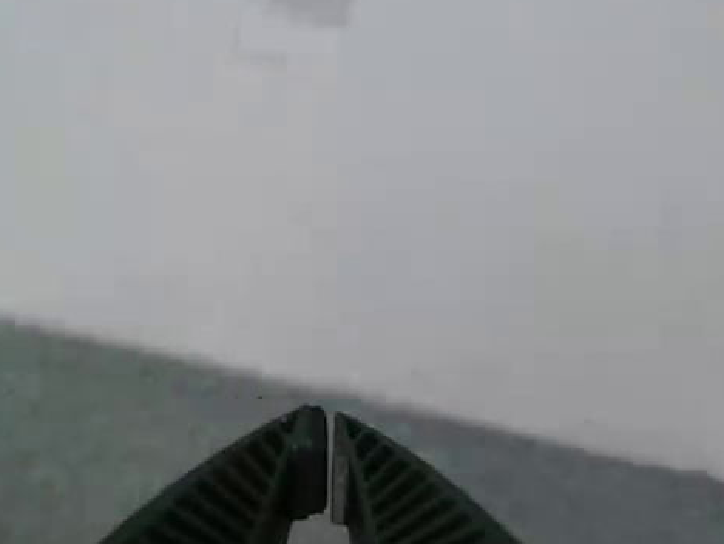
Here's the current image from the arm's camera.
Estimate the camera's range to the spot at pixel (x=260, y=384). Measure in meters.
Approximately 0.626 m.
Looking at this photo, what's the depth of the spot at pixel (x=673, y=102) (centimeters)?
Roughly 54.0 cm from the viewpoint.
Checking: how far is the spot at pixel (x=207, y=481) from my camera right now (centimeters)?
Around 10.4 cm.
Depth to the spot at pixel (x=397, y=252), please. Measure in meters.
It's about 0.595 m away.
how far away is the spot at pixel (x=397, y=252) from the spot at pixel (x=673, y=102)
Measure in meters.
They're about 0.245 m apart.
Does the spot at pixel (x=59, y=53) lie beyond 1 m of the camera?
no
